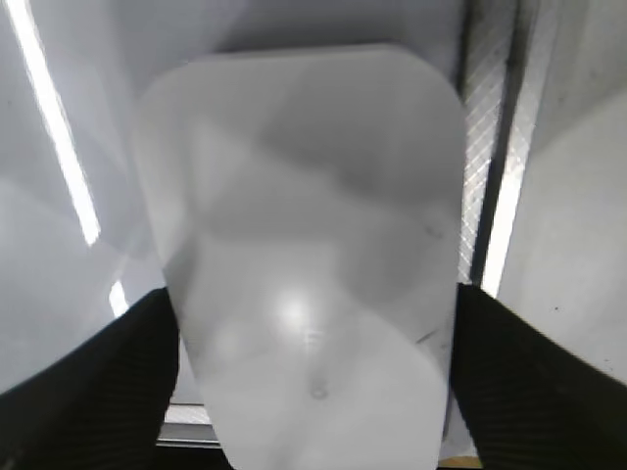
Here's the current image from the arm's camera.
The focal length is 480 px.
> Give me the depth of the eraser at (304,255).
About 3.8 inches
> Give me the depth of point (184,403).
About 6.8 inches
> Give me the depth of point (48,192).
About 5.1 inches
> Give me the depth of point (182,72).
About 3.3 inches
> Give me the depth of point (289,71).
About 3.2 inches
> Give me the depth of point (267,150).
About 3.4 inches
